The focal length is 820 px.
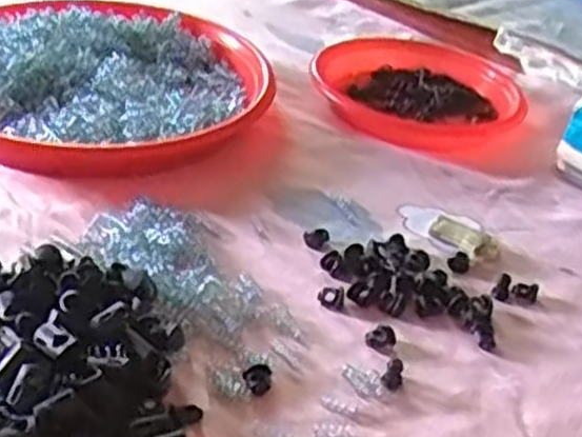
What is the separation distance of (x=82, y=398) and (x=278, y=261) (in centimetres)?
16.0

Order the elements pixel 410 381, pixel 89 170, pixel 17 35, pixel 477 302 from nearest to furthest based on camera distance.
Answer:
pixel 410 381 < pixel 477 302 < pixel 89 170 < pixel 17 35

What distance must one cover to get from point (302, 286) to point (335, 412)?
3.75 inches

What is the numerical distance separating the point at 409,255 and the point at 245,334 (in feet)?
0.394

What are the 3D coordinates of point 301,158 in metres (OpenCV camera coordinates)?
(0.007, -0.042, 0.578)

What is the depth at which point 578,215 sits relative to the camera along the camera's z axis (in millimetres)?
575

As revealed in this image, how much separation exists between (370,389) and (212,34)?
39.0cm

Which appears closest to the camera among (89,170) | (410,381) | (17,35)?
(410,381)

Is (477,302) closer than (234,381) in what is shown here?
No

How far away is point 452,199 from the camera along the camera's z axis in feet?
1.839

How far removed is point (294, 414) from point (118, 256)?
13.4cm

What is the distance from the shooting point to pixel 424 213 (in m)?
0.536

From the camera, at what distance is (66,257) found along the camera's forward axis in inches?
16.40

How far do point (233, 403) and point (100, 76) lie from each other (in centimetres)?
29.8

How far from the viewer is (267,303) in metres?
0.430

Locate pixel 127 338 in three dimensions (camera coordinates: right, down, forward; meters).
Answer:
(-0.073, 0.053, 0.362)

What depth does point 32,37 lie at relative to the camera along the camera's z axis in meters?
0.600

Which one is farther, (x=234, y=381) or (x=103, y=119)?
(x=103, y=119)

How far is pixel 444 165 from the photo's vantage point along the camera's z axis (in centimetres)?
60.1

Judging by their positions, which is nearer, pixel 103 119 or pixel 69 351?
pixel 69 351

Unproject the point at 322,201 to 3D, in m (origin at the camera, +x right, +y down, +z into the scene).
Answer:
(0.020, -0.011, 0.531)

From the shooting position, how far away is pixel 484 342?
1.391 ft

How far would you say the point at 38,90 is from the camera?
0.556 metres
